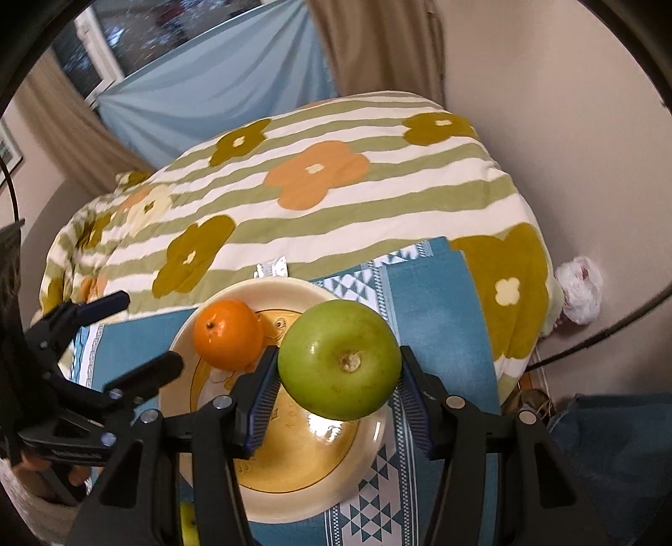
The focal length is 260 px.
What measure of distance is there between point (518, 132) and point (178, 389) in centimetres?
95.7

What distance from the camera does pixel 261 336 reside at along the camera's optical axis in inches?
7.87

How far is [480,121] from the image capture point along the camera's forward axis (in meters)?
0.706

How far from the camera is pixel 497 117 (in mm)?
593

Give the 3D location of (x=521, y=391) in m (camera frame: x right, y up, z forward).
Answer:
(0.502, -0.284, 0.526)

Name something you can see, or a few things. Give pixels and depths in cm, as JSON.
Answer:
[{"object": "round orange mandarin", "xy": [228, 334], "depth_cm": 17.9}, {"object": "glossy green apple", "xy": [339, 360], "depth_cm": 9.3}]

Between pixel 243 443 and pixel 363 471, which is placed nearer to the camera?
pixel 243 443

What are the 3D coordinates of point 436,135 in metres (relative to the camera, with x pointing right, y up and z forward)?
(0.279, 0.425, 0.593)

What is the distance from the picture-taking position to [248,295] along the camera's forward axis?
22.3cm

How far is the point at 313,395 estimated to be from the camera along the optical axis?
0.090 m

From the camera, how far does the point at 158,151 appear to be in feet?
3.685

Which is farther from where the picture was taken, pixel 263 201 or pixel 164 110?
pixel 164 110

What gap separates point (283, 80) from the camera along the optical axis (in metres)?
0.970

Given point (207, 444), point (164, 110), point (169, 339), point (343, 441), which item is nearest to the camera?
point (207, 444)

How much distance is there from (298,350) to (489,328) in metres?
0.375

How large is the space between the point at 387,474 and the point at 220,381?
16.4 centimetres

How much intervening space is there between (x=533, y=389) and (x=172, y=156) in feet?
6.497

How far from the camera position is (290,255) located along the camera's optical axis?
1.725ft
